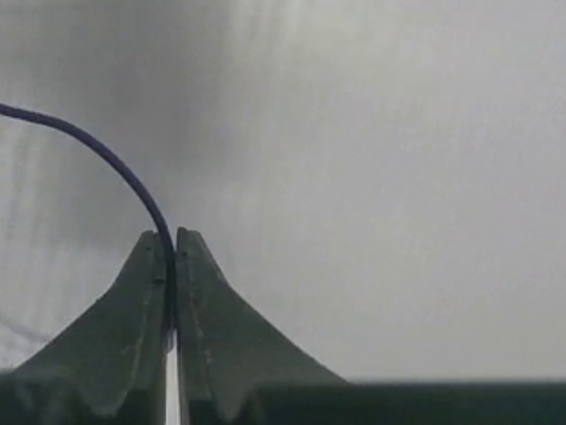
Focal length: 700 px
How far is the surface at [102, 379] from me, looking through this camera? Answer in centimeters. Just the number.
7.4
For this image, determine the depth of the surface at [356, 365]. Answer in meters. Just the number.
0.213
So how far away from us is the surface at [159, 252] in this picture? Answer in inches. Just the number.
5.0
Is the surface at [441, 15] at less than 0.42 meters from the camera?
yes
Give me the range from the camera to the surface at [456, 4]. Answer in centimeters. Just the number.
17.3
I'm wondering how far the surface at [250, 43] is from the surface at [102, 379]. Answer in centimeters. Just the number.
10.8
